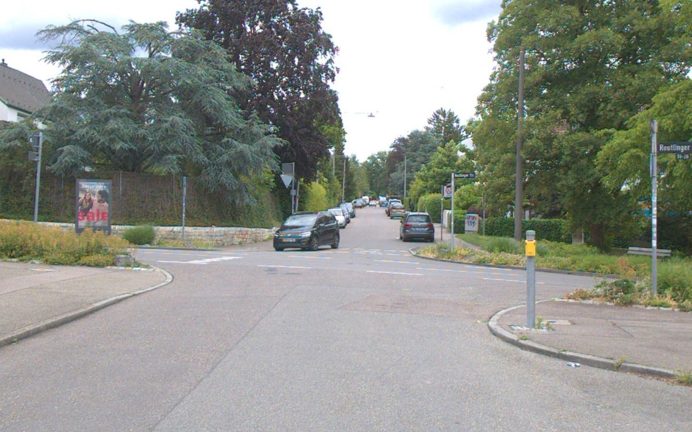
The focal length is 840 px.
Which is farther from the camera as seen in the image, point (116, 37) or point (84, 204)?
point (116, 37)

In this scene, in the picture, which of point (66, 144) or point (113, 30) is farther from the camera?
point (113, 30)

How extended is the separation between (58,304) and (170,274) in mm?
6689

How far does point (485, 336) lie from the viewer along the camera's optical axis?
10128mm

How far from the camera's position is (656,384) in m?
7.59

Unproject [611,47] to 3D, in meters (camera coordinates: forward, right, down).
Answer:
(39.88, 12.77, -7.71)

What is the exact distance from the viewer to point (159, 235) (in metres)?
38.3

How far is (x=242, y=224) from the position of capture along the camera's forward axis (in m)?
43.4

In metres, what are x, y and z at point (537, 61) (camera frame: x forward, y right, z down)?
(39.53, 9.11, -7.02)

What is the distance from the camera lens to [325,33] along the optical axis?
5762 centimetres

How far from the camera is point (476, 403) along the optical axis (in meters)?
6.61

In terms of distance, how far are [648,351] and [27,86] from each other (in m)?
61.6

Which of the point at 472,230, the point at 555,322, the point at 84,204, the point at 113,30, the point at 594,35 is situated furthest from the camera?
the point at 472,230

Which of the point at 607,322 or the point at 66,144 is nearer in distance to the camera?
the point at 607,322

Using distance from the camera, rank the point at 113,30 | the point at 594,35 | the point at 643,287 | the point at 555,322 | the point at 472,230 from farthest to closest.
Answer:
the point at 472,230
the point at 113,30
the point at 594,35
the point at 643,287
the point at 555,322

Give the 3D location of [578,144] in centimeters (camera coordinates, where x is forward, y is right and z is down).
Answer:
(3706, 1035, -303)

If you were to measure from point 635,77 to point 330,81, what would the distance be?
24357 millimetres

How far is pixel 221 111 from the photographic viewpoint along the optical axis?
132ft

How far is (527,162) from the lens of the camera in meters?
41.4

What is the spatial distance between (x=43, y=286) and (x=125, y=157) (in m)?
24.3

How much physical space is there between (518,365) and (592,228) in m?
35.8

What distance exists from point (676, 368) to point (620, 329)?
2.66m

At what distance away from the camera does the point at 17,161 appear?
36.2 meters
